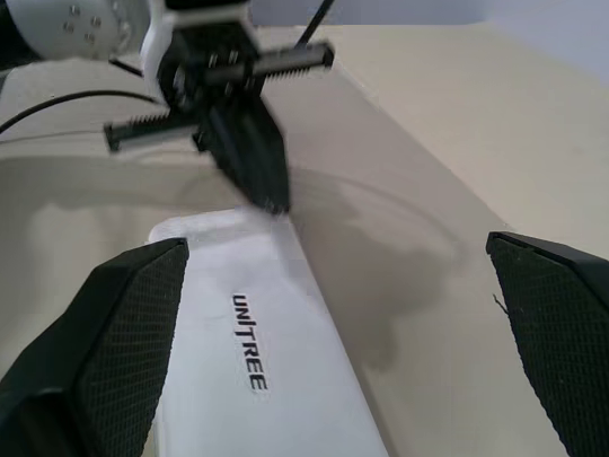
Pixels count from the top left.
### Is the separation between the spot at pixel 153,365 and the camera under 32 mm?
No.

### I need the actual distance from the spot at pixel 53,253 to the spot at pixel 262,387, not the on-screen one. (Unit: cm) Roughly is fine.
18 cm.

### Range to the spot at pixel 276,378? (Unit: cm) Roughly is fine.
21 cm.

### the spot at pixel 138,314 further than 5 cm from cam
Yes.

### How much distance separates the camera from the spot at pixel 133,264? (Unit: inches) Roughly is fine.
3 in.

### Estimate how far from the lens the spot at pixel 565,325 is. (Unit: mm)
74 mm.

